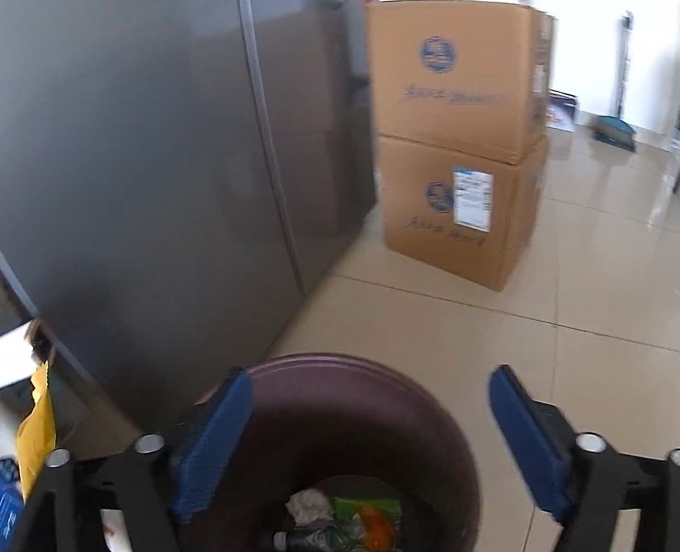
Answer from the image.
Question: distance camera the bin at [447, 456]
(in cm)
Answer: 26.0 centimetres.

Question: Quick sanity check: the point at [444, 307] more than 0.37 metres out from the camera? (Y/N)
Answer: Y.

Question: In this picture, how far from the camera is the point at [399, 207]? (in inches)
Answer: 31.8 inches.

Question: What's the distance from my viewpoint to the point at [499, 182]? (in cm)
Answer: 60.0 centimetres.

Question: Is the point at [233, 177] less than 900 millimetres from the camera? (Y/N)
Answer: Y.

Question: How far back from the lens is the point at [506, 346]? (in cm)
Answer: 63.5 centimetres.

